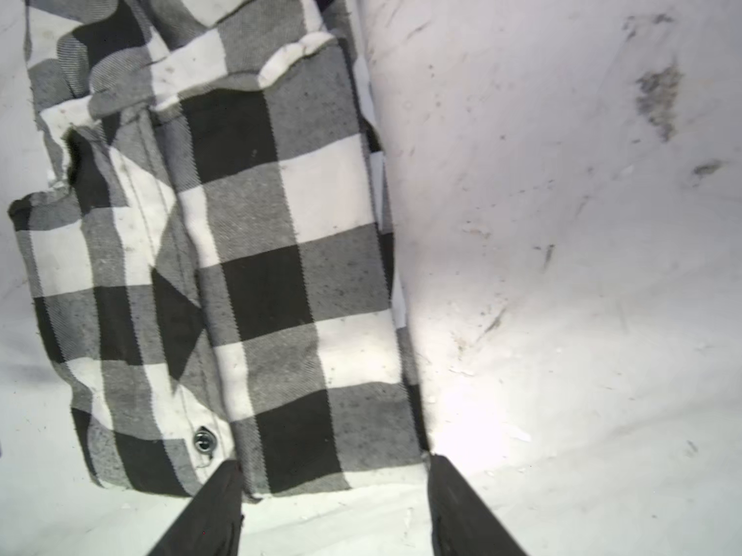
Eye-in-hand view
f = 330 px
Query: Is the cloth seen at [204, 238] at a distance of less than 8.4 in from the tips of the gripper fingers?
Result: yes
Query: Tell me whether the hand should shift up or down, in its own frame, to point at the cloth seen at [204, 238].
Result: up
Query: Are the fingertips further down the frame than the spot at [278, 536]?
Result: no
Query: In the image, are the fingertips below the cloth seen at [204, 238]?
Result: yes
